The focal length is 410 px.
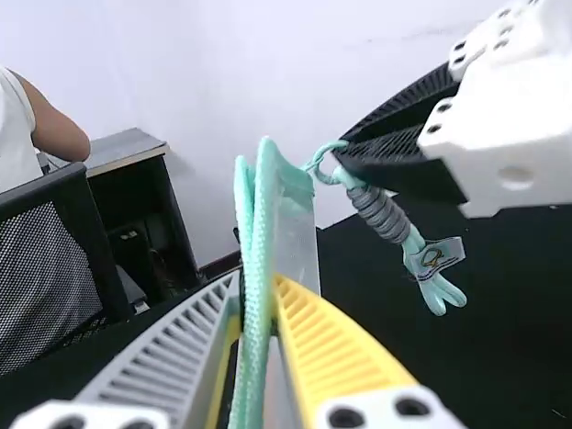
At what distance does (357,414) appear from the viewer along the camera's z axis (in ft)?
0.27

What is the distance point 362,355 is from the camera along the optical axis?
0.328ft

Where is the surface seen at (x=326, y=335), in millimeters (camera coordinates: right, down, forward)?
(11, 32, 109)

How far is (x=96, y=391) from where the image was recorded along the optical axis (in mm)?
93

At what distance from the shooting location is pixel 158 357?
0.340 ft

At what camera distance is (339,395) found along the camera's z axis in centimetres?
9.0

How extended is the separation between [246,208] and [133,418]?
8.6 cm

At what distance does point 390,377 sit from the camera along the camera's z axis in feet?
0.30

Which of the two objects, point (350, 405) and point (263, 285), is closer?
point (350, 405)

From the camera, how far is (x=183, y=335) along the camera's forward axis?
110 millimetres

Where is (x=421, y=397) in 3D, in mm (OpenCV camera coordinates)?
(27, 37, 83)

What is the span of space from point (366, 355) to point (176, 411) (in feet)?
0.15

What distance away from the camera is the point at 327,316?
11.6 cm

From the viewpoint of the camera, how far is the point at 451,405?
1.227ft

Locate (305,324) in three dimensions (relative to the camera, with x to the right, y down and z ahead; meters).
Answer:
(0.005, 0.031, 0.115)

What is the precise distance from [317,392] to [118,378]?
0.150ft

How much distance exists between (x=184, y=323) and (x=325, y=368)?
0.138ft

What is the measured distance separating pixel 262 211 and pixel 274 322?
0.04 metres
